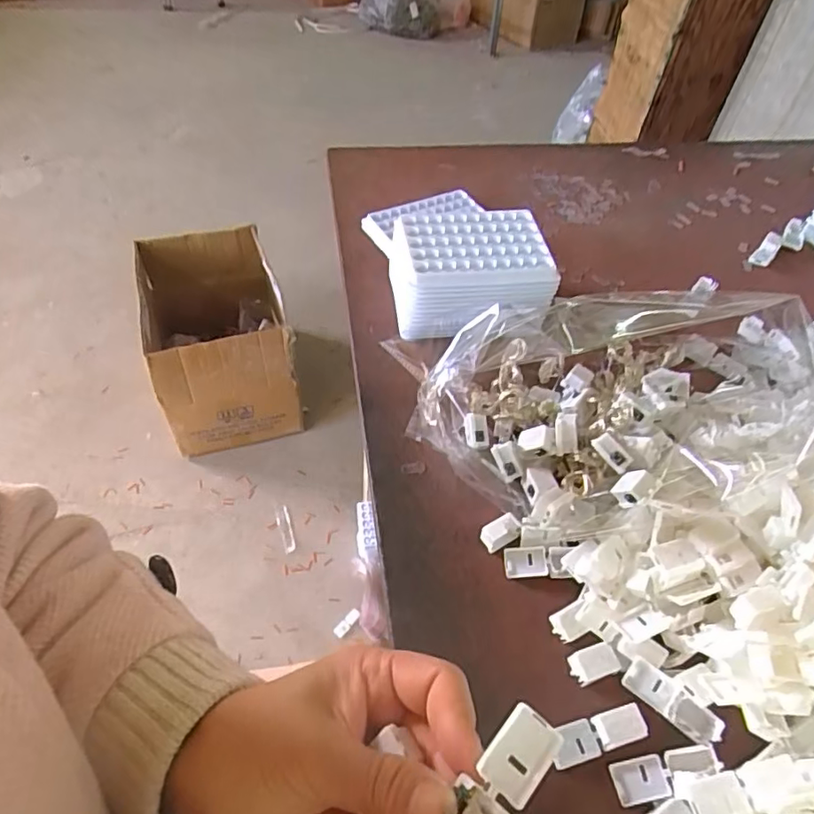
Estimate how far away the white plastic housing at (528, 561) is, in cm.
38.4
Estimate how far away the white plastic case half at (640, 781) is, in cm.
30.7
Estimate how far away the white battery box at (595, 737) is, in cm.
31.9
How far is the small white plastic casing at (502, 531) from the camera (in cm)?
39.0
